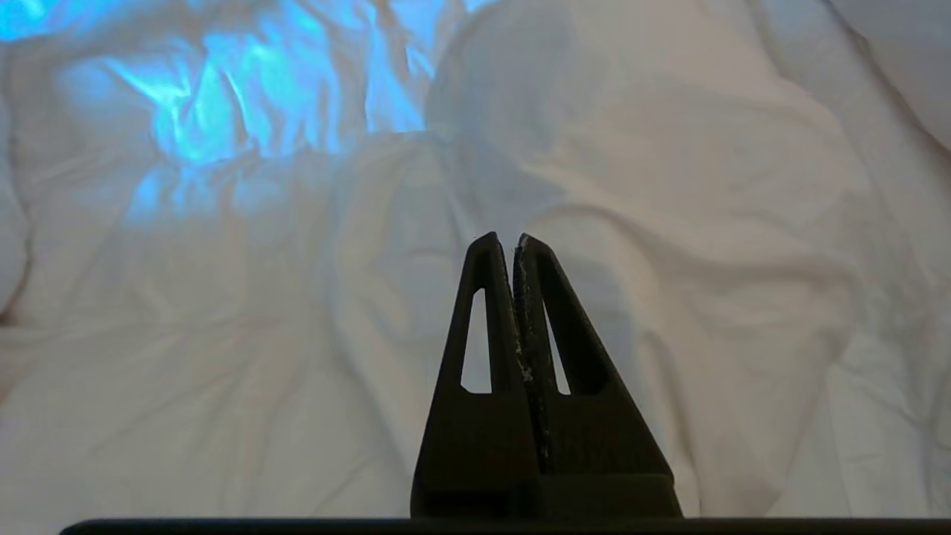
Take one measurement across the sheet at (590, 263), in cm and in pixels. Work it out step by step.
Actual size ≈ 96.3 cm
Edges: (32, 267), (907, 262)
Apparent size = sqrt((907 - 32)^2 + (267 - 262)^2) = 875 px
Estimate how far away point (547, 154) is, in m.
0.380
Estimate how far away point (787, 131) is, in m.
0.386
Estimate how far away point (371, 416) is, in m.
0.436
